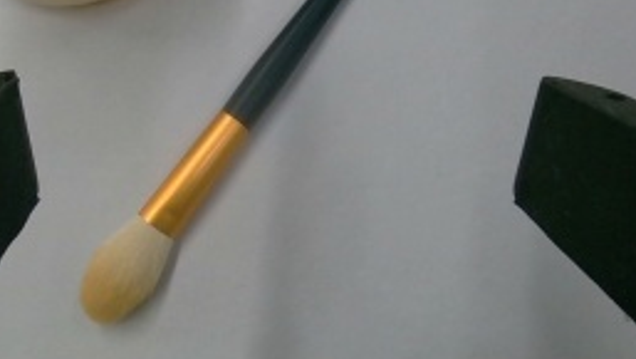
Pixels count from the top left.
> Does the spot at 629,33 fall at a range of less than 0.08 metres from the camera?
No.
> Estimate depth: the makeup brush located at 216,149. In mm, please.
182 millimetres.
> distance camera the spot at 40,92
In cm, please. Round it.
21 centimetres.
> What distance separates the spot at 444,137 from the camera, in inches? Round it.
7 inches.
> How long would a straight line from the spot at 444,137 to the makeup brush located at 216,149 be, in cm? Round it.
8 centimetres.
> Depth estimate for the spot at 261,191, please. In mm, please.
187 millimetres.
